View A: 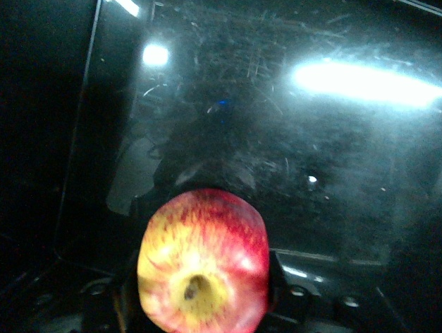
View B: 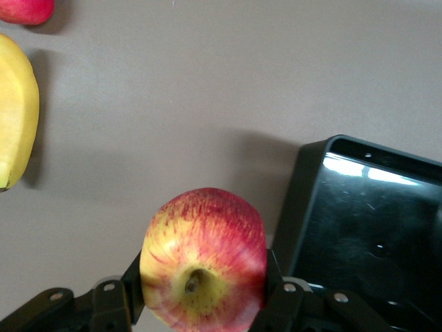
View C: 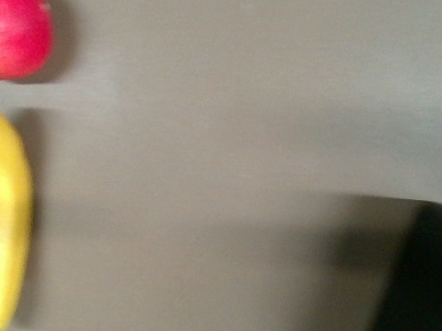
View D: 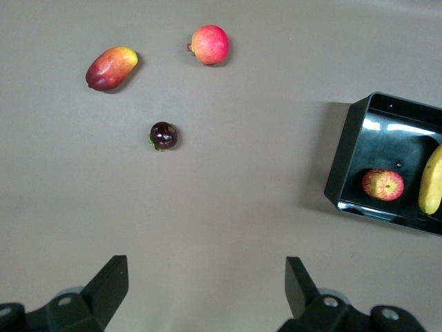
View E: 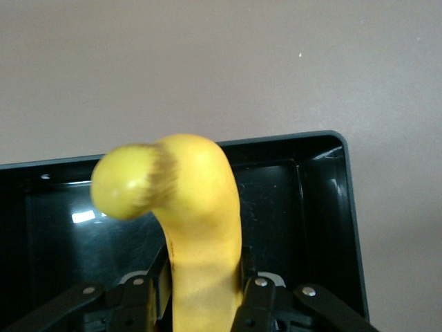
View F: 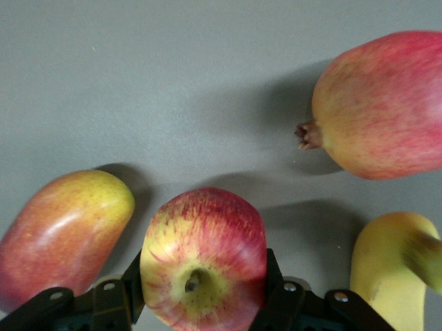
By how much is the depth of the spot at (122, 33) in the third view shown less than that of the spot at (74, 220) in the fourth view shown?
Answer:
12.8 in
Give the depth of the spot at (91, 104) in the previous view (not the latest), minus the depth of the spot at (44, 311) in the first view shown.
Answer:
7.9 in
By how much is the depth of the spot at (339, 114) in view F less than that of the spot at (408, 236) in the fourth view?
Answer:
20.2 in
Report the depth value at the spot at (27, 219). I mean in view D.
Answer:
25.8 in
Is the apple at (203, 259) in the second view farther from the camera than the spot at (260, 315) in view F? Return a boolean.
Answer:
true
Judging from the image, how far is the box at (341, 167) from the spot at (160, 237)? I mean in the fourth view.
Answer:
17.6 in
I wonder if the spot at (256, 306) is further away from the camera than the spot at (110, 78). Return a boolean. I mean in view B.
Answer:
false
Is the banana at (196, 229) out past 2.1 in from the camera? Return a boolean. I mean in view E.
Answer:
true
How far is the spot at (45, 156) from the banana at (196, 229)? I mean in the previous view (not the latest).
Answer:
10.5 in
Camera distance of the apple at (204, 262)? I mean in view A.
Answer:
4.6 in
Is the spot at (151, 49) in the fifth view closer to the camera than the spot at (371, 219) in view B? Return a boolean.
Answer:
true
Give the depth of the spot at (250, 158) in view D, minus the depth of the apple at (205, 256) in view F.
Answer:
19.9 in
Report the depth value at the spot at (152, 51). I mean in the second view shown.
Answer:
13.8 in
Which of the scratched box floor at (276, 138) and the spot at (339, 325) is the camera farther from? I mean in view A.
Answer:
the scratched box floor at (276, 138)
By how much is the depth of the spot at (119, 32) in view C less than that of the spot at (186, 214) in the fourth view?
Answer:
12.5 in
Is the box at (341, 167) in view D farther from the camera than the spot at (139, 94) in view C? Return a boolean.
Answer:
true
